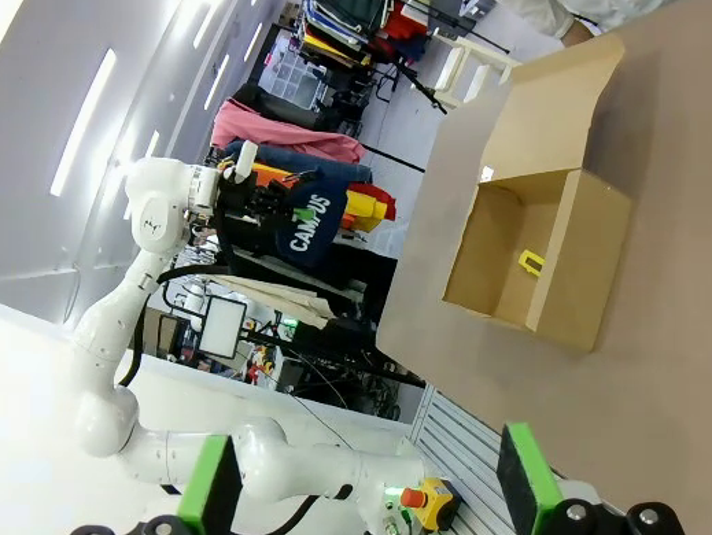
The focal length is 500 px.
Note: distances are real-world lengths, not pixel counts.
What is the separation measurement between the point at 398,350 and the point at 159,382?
1133mm

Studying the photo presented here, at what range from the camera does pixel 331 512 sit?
1.442 metres

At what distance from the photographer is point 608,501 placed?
1.308 ft

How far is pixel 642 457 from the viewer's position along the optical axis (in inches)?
15.04

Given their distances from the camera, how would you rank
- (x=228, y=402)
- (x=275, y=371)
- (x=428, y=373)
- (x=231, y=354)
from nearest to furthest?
(x=428, y=373) < (x=231, y=354) < (x=228, y=402) < (x=275, y=371)

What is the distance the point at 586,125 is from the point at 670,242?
157 millimetres

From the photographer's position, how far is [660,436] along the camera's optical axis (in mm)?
372

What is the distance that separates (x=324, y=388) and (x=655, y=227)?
9.730ft

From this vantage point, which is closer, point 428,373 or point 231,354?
point 428,373

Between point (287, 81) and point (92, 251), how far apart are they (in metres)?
3.423

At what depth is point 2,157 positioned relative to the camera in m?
2.084

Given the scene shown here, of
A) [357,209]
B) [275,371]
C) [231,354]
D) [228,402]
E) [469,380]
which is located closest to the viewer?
[469,380]

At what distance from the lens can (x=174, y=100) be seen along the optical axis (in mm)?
5158

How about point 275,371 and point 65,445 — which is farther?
point 275,371

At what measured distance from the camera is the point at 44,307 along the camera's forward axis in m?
3.259

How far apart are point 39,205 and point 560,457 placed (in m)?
3.254

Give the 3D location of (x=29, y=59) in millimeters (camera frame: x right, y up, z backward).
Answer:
(-1665, 1091, -2015)

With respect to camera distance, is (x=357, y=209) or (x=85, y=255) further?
(x=85, y=255)

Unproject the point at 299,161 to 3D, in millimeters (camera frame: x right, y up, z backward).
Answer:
(-236, 449, -2062)

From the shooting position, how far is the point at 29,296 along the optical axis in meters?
2.931

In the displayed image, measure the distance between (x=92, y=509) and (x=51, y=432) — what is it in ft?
1.075

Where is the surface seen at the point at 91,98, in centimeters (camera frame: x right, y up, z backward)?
(-182.2, 119.3, -298.3)

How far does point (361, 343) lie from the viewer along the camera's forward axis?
9.314ft
